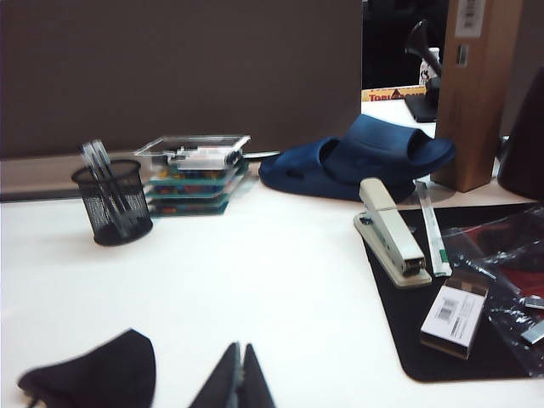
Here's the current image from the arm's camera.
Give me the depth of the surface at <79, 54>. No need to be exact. 73 centimeters
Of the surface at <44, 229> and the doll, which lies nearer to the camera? no doll in this image
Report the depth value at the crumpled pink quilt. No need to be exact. crumpled pink quilt not found
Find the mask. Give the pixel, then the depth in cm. <98, 374>, 33 centimeters
